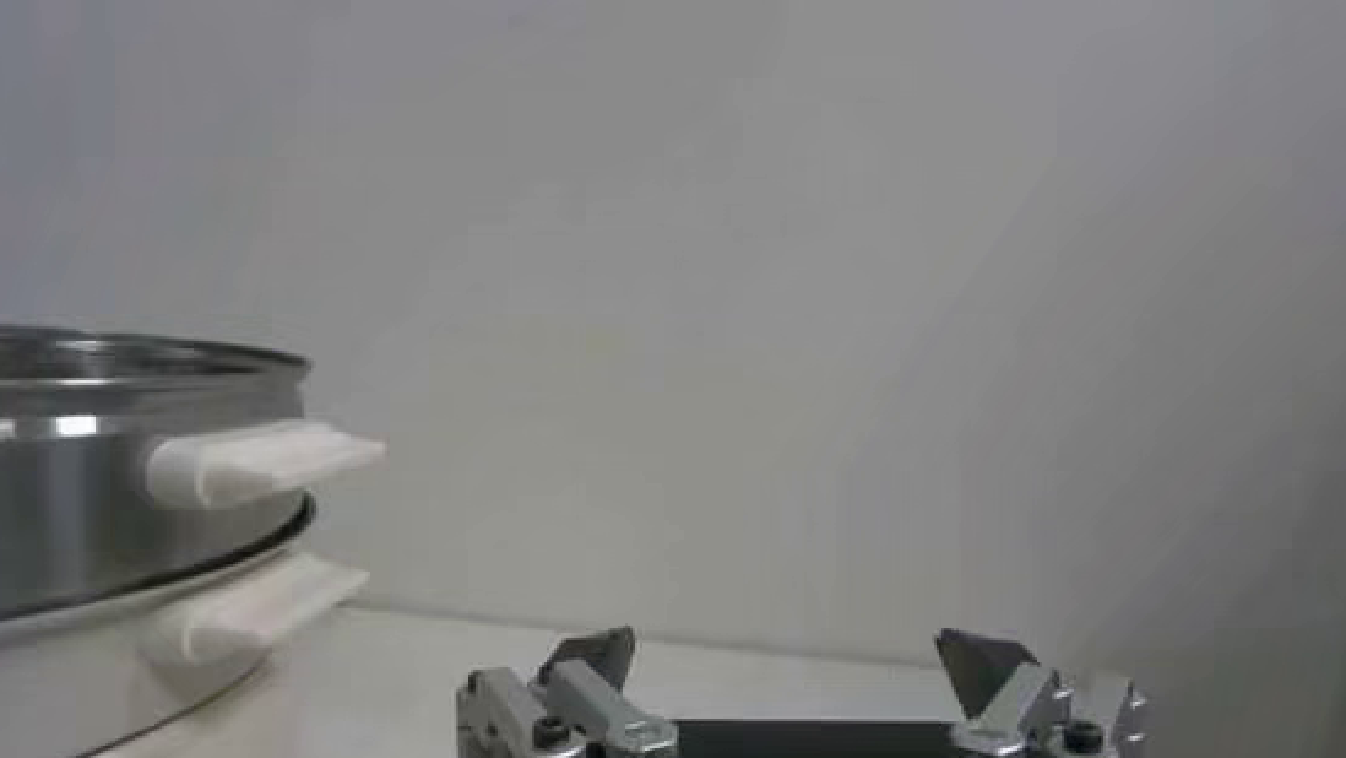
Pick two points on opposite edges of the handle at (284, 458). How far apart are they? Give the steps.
Actual size ≈ 9.3 cm
Edges: (144, 480), (382, 444)
Size in pixels = √((382 - 144)² + (480 - 444)²) = 241 px
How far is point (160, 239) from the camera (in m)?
0.620
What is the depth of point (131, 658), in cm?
28.3
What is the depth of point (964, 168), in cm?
58.2
